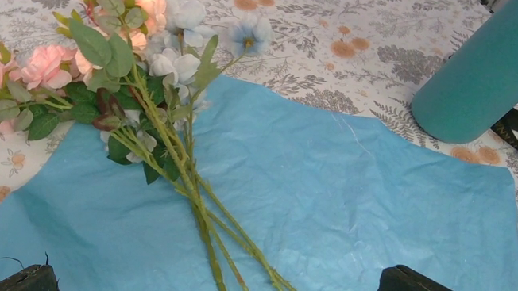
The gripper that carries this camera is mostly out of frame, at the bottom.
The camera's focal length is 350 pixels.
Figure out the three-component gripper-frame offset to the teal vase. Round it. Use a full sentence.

My fingers reach the teal vase once I move 31 centimeters to the right, 0 centimeters up and 32 centimeters forward.

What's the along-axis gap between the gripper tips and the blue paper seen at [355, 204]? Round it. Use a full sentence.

Projected onto the approach axis, the distance from the fingertips to the blue paper seen at [355, 204] comes to 26 centimeters.

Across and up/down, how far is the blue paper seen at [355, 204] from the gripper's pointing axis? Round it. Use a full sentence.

To line the gripper up with the blue paper seen at [355, 204] in its own frame, it should move 16 centimeters to the right and 14 centimeters down.

